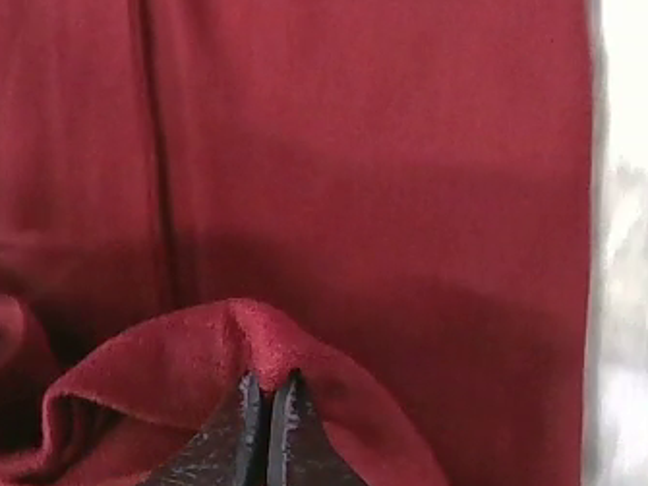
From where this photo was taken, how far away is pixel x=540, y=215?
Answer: 18.2 cm
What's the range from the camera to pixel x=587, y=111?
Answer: 17.4 cm
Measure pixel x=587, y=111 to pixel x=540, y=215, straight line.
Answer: 2.6 cm
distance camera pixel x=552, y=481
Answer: 19.4 cm
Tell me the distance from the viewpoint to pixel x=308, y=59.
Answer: 20.0 cm
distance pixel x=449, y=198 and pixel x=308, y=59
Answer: 5.1 cm
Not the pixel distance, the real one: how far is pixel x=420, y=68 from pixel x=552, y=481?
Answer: 10.9 cm
